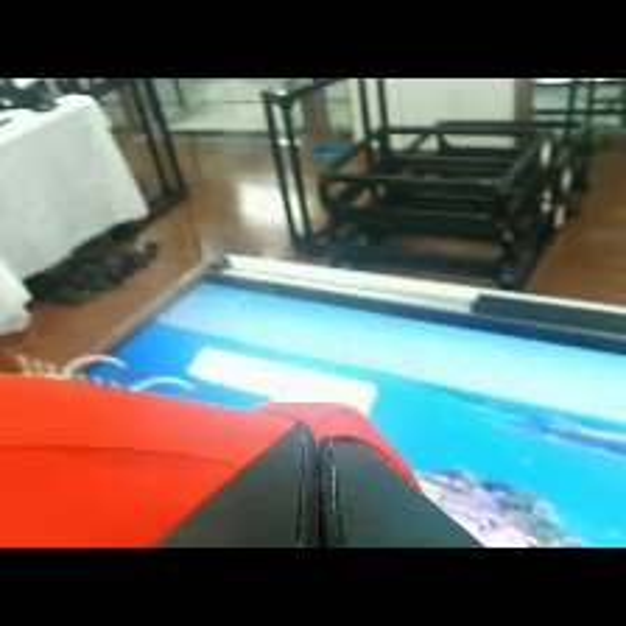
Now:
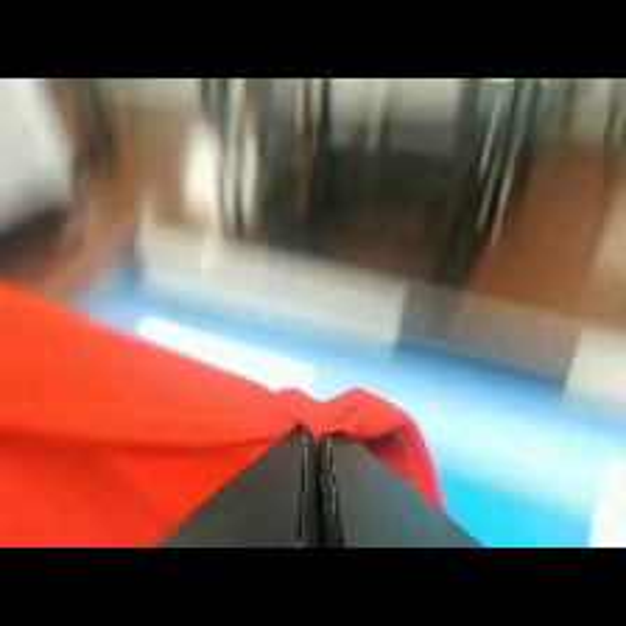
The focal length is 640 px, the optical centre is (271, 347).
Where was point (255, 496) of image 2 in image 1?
on the gripper
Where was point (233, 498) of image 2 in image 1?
on the gripper
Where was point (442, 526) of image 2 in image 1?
on the gripper
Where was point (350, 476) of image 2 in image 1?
on the gripper
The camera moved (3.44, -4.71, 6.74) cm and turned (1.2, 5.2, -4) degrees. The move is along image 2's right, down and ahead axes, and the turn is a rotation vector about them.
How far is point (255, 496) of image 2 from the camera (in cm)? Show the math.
Match in image 1: it moves with the camera, so can't triangulate
Depth by eye ≈ 11.8 cm
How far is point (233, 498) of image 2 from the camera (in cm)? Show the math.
Match in image 1: it moves with the camera, so can't triangulate
Depth by eye ≈ 11.7 cm
